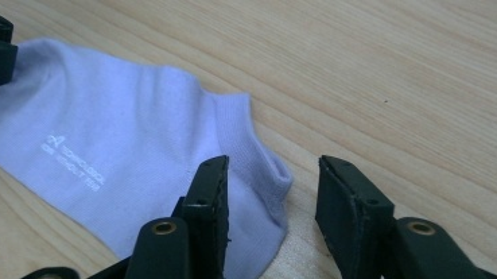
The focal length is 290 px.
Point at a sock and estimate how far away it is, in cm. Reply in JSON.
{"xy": [117, 147], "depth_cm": 13.8}
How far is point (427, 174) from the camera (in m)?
0.12
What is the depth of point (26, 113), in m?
0.15
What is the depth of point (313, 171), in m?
0.12
